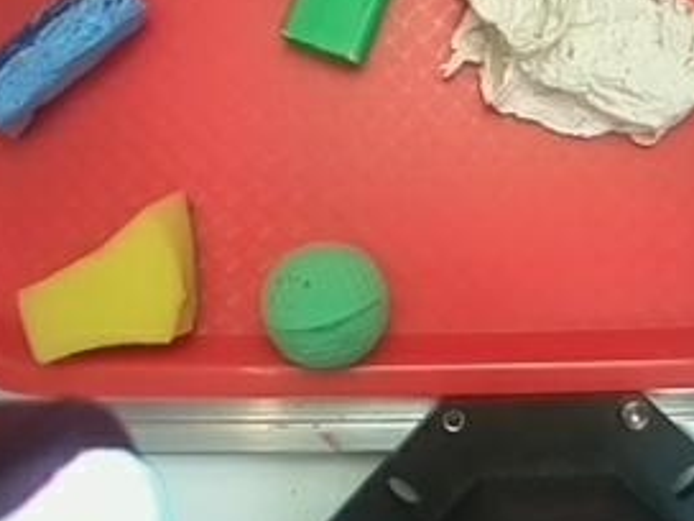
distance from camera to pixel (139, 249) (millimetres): 292
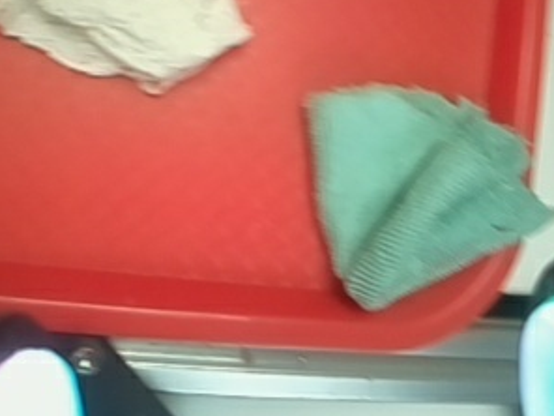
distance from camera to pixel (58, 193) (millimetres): 216
